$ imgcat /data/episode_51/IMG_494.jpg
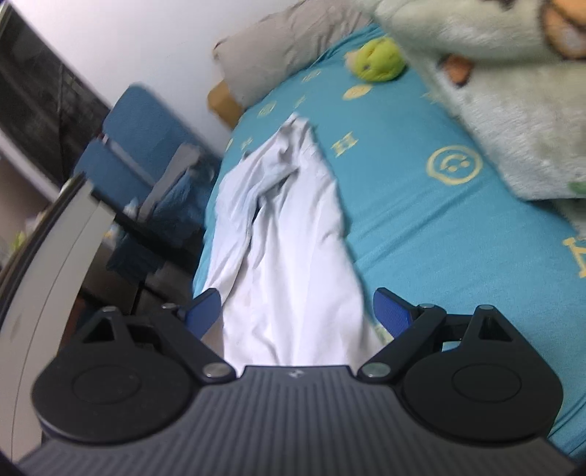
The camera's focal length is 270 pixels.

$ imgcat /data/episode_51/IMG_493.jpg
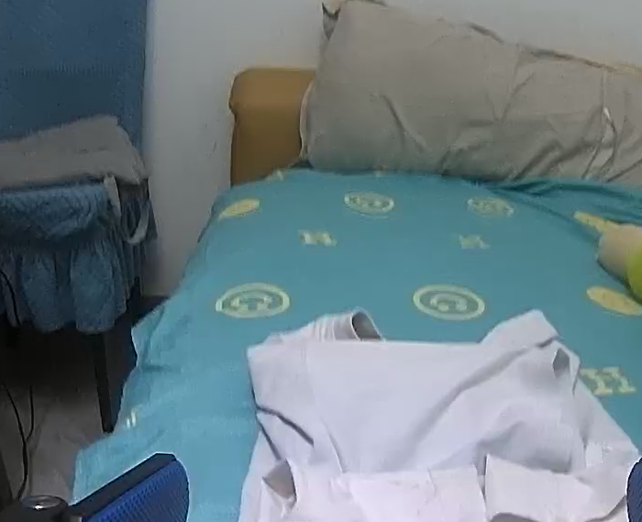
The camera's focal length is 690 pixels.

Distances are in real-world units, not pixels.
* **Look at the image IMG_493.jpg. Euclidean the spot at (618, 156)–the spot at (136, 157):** 87 cm
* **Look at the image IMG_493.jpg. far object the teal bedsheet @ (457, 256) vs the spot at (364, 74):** the spot at (364, 74)
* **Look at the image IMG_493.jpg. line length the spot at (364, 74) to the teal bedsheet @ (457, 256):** 49 cm
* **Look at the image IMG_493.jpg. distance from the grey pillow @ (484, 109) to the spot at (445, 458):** 88 cm
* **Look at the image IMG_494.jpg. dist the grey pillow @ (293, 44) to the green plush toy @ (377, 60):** 53 cm
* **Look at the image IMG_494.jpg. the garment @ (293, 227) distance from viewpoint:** 38 cm
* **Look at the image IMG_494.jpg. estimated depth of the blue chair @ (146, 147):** 124 cm
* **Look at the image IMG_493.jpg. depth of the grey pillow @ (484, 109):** 116 cm
